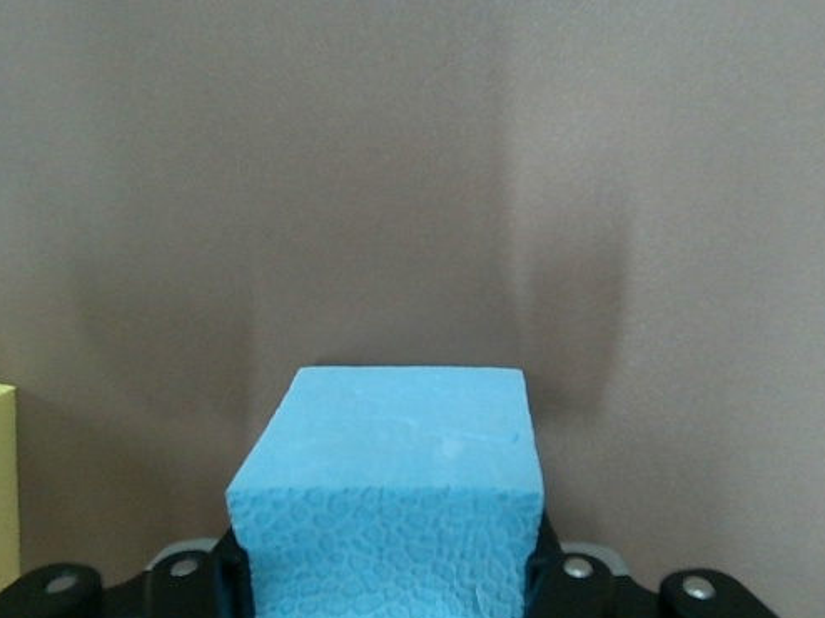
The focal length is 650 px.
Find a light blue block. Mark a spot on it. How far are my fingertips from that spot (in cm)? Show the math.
Where the fingertips would meet: pixel (400, 532), depth ≈ 16.4 cm
Light blue block: pixel (386, 498), depth ≈ 12.1 cm
Forward = object depth − fingertip depth = 12.1 − 16.4 = -4.3 cm
Right of the fingertips ≈ 0.0 cm
Down from the fingertips ≈ -2.3 cm
Straight-line distance = √(forward² + right² + down²) = √((-4.3)² + 0.0² + (-2.3)²) = 4.9 cm
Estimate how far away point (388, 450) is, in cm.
13.2
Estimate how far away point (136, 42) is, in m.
0.160
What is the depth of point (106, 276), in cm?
17.4
